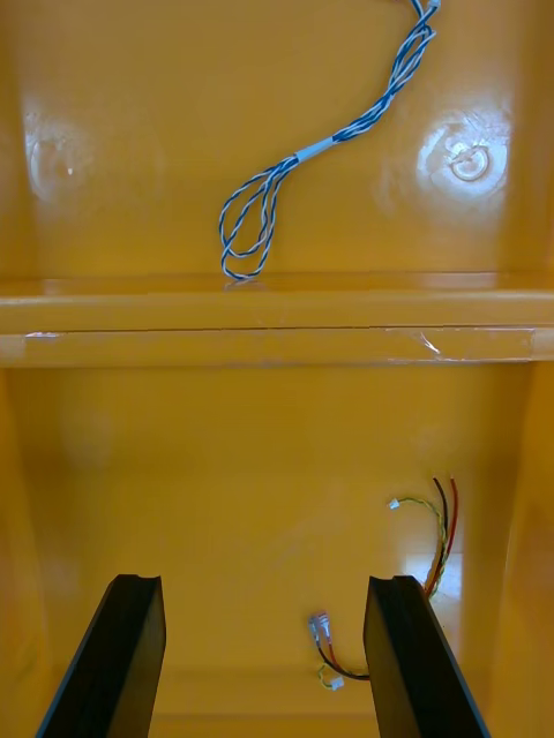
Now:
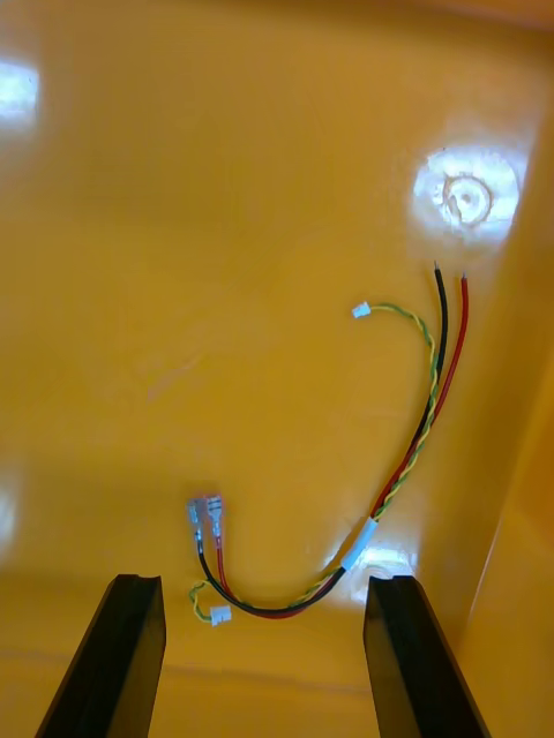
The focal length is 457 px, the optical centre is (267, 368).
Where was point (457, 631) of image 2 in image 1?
[489, 674]
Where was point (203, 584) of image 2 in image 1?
[324, 665]
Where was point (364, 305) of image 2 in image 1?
[394, 500]
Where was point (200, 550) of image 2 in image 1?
[318, 646]
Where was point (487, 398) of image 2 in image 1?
[478, 538]
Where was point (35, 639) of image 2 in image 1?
[225, 710]
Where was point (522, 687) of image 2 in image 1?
[529, 712]
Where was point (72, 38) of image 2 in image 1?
[217, 401]
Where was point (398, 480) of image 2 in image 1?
[432, 591]
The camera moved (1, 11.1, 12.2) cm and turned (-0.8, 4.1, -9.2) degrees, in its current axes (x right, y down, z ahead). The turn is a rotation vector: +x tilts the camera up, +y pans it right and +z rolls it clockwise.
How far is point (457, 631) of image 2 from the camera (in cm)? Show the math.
In image 1: (489, 674)
Lens distortion: too large to triangulate
Depth ≈ 20.2 cm
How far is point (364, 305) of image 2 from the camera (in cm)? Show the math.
In image 1: (394, 500)
Lens distortion: small
With the camera's turn undone = (394, 500) rotated by (0.8, -4.1, 9.2) degrees = (337, 507)
Shift in y = 507 − 305 = 202 px
Pixels from centre = 507 − 368 = 139 px
Depth = (focal length × move down − pixels from centre × move ahead) ÷ shift = (457 × 11.1 − 139 × 12.2) ÷ 202 = (5072.7 − 1695.8) ÷ 202 = 3376.9 ÷ 202 = 16.7 cm
